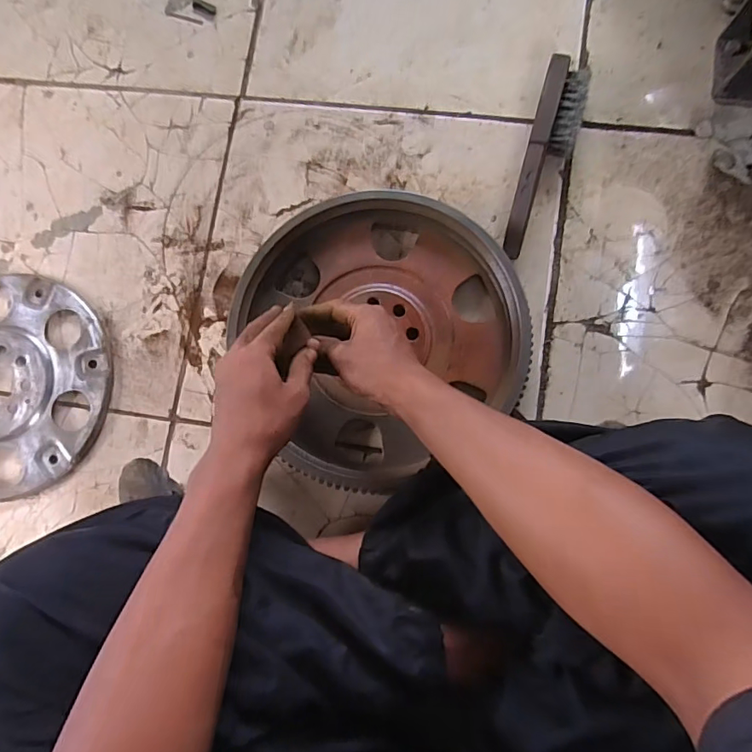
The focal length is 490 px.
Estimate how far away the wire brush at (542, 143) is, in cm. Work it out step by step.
Edges: (569, 57), (515, 260)
Real span across the line of sight ≈ 23.4 cm
Span in pixels = √((569 − 515)² + (260 − 57)²) = 210 px
Depth = focal length × real span / span in pixels = 490 × 23.4 / 210 = 54.6 cm
